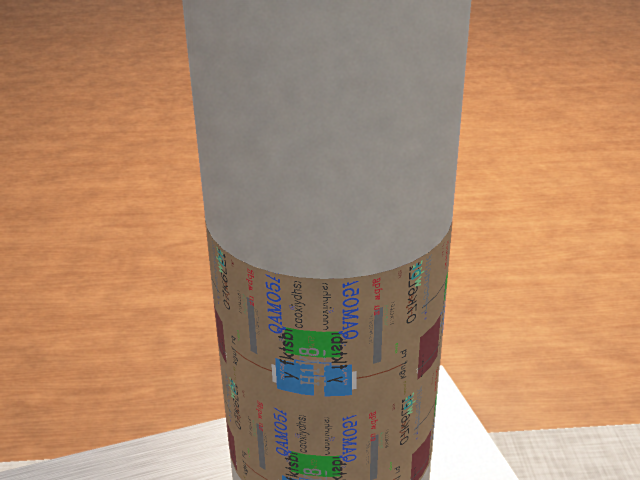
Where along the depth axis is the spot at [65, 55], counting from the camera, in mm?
In camera coordinates, the spot at [65, 55] has a depth of 3212 mm.

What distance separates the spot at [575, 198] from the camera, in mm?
The camera is separated from the spot at [575, 198] by 2239 mm.

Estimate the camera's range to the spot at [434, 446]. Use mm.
In camera coordinates, the spot at [434, 446] has a depth of 405 mm.

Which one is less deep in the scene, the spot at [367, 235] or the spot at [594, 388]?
The nearer to the camera, of the spot at [367, 235] and the spot at [594, 388], is the spot at [367, 235].

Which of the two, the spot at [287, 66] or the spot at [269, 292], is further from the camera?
Of the two, the spot at [287, 66] and the spot at [269, 292], the farther is the spot at [269, 292].

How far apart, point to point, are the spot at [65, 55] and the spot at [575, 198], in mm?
The segment joining the spot at [65, 55] and the spot at [575, 198] has a length of 2032 mm.

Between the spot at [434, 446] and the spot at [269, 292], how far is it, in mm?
The segment joining the spot at [269, 292] and the spot at [434, 446] has a length of 177 mm.

